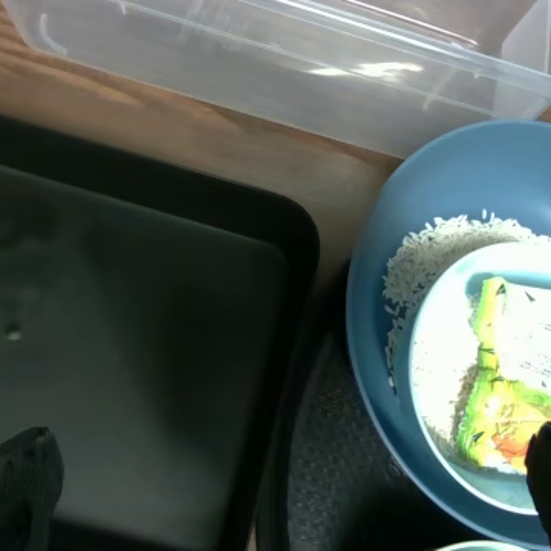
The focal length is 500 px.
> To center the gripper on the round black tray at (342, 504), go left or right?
Right.
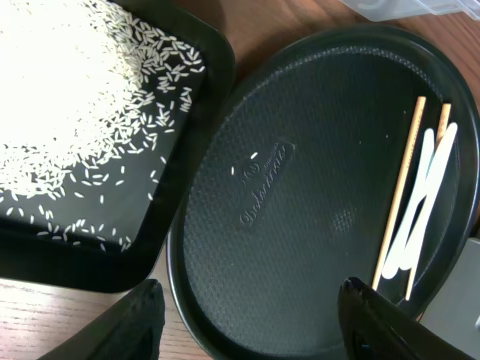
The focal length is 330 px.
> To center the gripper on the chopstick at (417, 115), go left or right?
Right.
